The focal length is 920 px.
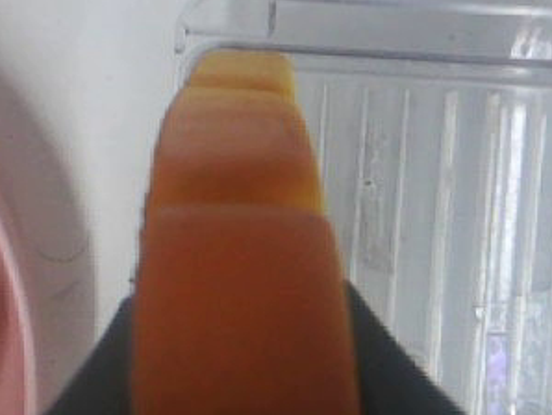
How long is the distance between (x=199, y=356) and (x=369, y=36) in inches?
6.59

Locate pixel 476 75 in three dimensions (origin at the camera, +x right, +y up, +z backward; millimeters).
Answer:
(54, 36, -250)

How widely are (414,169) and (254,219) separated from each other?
167mm

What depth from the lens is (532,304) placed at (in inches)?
10.35

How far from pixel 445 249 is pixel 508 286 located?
0.02 m

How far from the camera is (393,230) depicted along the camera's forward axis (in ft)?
0.84

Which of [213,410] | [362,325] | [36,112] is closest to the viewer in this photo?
[213,410]

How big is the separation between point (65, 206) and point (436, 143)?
0.334 feet

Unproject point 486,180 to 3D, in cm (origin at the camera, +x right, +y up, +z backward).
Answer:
(5.7, 0.8, -25.5)

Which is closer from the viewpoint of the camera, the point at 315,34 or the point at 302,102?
the point at 315,34

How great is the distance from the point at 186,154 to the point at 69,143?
14.8 cm

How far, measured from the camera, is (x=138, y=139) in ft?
0.81

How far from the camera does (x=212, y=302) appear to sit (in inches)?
3.39

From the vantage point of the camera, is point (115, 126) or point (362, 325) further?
point (115, 126)

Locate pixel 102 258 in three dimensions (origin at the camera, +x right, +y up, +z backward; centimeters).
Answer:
(-4.7, -1.4, -25.3)

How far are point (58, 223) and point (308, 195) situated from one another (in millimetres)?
162

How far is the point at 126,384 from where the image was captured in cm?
9.3

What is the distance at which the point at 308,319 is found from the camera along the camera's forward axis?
0.282 ft

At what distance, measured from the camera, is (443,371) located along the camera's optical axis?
0.871 ft

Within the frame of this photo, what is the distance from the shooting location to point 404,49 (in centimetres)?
24.5

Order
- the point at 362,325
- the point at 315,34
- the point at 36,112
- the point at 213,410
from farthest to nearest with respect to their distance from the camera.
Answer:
the point at 36,112
the point at 315,34
the point at 362,325
the point at 213,410

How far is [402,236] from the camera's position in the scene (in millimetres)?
257

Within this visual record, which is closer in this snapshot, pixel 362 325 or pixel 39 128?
pixel 362 325
